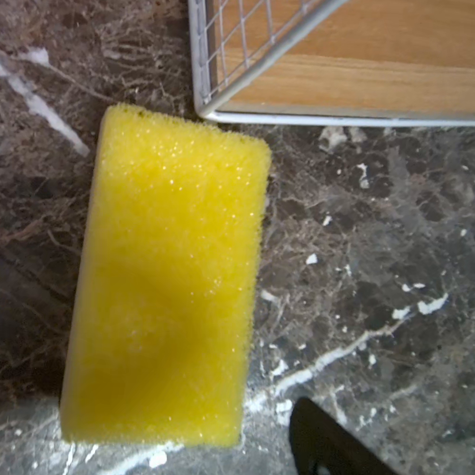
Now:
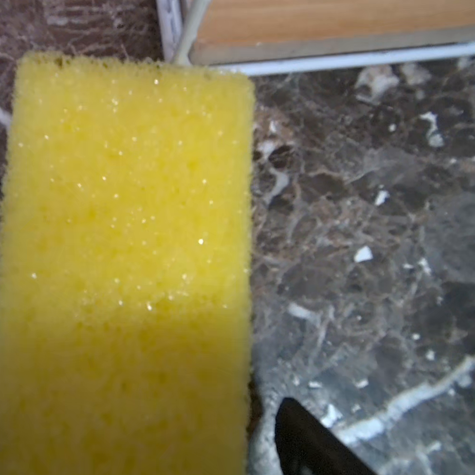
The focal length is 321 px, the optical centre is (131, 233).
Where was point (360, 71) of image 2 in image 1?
[323, 128]
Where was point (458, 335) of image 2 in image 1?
[362, 317]
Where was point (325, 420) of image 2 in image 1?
[277, 370]
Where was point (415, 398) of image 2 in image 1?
[332, 357]
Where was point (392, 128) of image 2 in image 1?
[339, 172]
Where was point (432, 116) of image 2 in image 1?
[364, 167]
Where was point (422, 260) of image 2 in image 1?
[346, 266]
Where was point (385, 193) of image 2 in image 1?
[329, 218]
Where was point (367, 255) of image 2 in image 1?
[314, 259]
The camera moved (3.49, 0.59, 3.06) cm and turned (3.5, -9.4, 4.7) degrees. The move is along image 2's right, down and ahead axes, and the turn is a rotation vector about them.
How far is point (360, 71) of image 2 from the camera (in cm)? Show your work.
Same point in image 1: (323, 128)
Lens distortion: small, but non-square pixels can throw off triangulation
Estimated depth ≈ 11.6 cm
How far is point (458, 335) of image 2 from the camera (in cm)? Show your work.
Same point in image 1: (362, 317)
Lens distortion: small, but non-square pixels can throw off triangulation
Estimated depth ≈ 10.8 cm
